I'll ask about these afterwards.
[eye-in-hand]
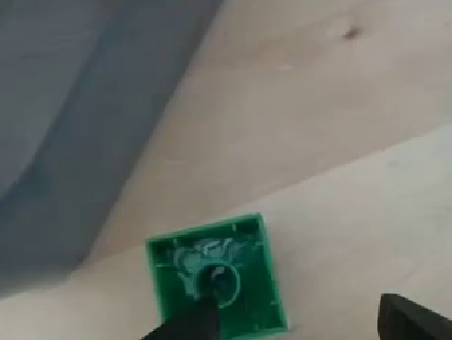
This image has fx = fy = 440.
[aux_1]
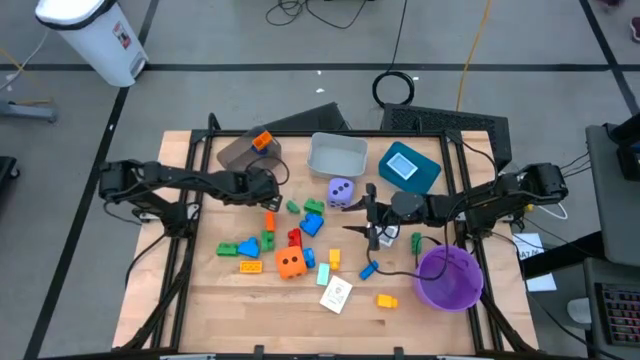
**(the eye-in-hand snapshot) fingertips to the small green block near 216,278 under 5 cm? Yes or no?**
Yes.

